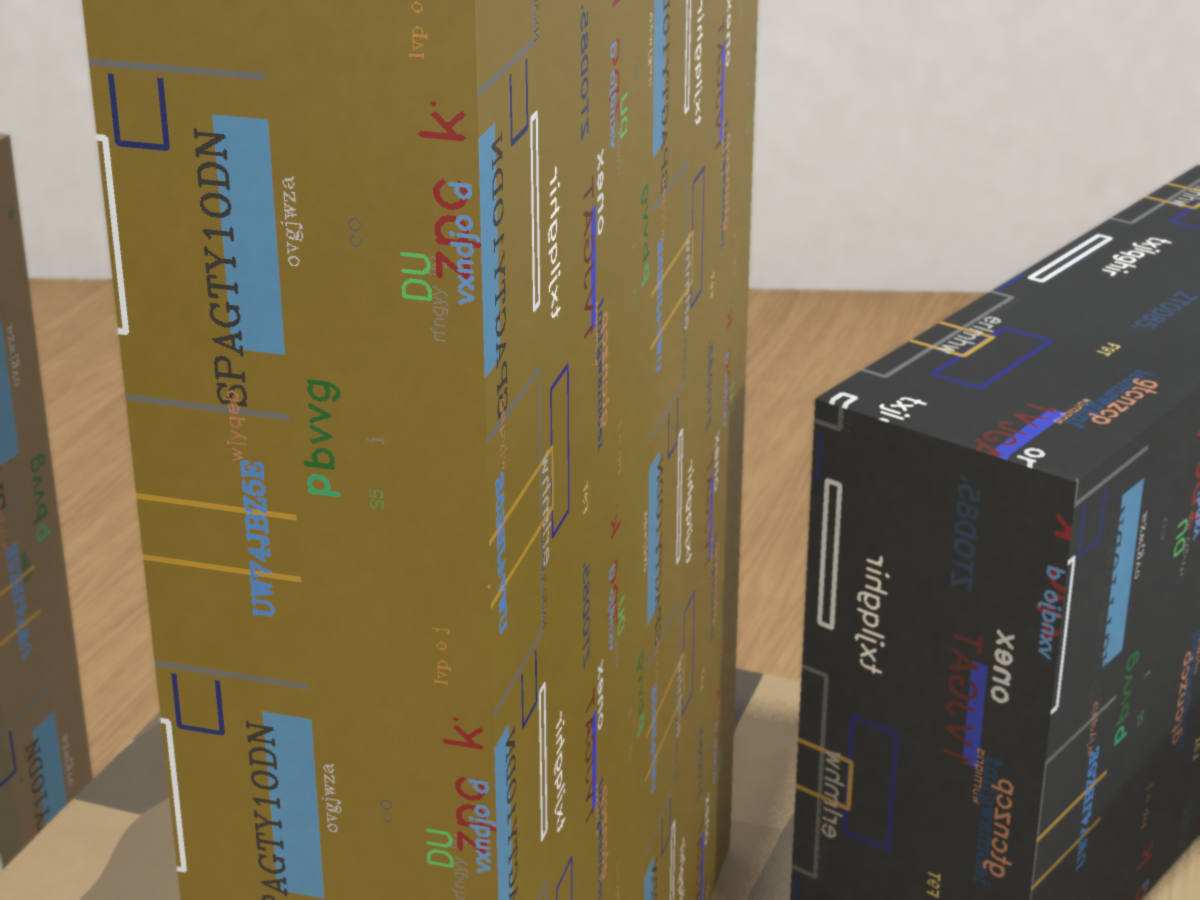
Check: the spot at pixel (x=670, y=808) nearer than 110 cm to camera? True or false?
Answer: True
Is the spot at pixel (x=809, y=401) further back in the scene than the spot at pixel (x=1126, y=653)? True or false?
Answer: True
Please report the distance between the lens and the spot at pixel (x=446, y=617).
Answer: Looks like 32.1 cm.
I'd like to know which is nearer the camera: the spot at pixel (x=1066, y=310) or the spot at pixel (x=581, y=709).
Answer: I'd say the spot at pixel (x=581, y=709).
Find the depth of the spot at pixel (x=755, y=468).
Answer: About 247.1 cm from the camera.
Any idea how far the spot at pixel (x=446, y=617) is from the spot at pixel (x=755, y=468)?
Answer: Roughly 215.9 cm in a straight line.
